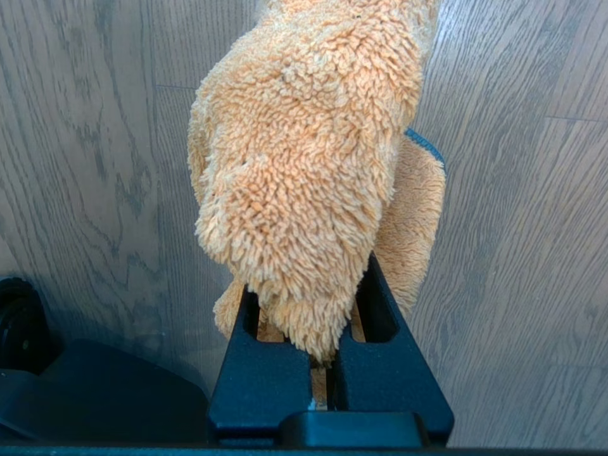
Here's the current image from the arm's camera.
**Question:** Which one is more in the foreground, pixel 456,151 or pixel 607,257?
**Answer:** Pixel 456,151.

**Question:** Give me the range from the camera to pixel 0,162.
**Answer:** 41.0 cm.

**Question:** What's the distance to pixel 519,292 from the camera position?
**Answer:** 50.9 cm.

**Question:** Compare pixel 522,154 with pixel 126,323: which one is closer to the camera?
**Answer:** Pixel 522,154.

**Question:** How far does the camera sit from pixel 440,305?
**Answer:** 51.1 cm.

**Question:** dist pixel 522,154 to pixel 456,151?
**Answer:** 6.8 cm.

